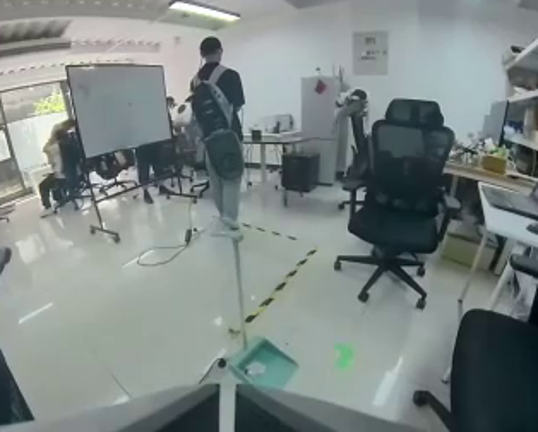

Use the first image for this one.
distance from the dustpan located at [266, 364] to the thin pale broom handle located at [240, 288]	44cm
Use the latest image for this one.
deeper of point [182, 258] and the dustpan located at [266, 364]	point [182, 258]
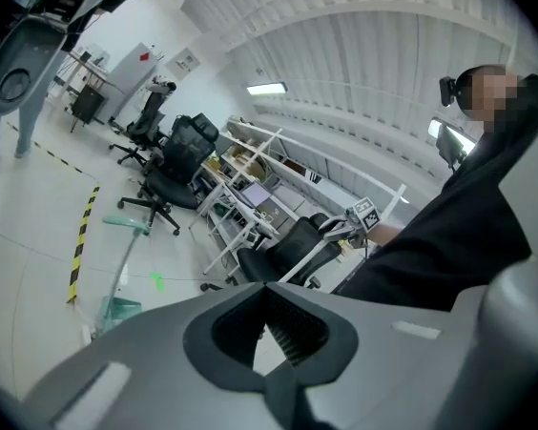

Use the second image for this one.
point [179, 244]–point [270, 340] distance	134cm
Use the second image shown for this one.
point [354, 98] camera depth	164cm
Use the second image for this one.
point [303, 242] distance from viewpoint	135cm
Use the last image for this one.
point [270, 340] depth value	116cm
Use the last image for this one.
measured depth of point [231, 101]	302cm
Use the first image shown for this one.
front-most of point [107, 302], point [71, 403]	point [71, 403]
